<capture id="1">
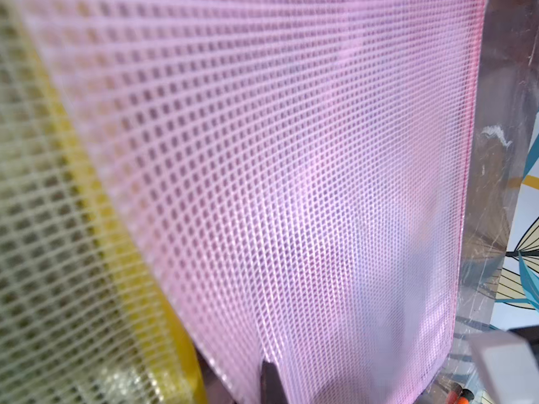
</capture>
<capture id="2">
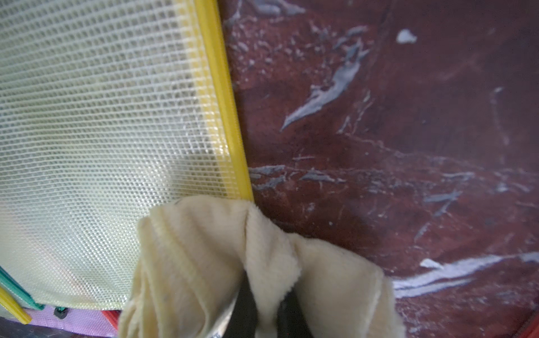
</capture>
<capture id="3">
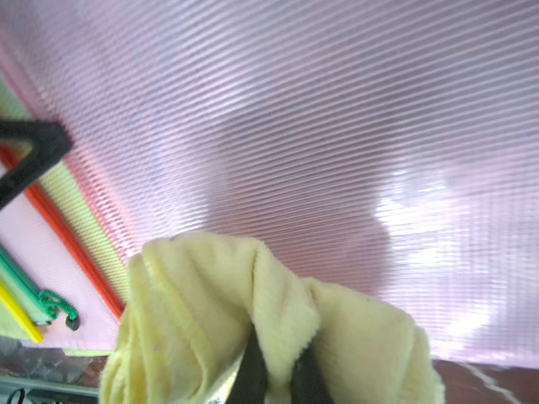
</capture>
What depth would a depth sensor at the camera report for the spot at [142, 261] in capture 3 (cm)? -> 8.9 centimeters
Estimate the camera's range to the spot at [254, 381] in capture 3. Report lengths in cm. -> 6.0 centimeters
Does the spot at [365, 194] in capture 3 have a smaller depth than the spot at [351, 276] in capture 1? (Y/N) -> Y
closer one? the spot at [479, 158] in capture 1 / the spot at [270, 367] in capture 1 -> the spot at [270, 367] in capture 1
